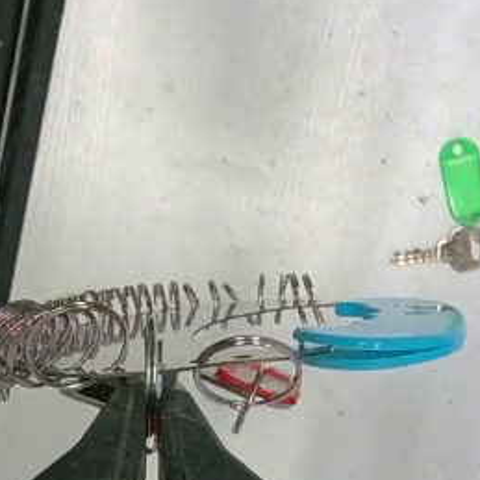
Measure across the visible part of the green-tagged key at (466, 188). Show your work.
True span ≈ 4.9 cm
Edge pixels: (456, 140), (474, 226)
Span in pixels = √((474 − 456)² + (226 − 140)²) = 88 px
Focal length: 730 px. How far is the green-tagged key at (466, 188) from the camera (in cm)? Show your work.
Depth = focal length × true span ÷ span in pixels = 730 × 4.9 ÷ 88 = 40.6 cm
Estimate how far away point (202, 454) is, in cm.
10.3
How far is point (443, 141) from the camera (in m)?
0.406
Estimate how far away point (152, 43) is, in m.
0.410
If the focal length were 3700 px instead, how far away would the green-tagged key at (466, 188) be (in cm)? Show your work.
Depth = focal length × true span ÷ span in pixels = 3700 × 4.9 ÷ 88 = 206.0 cm
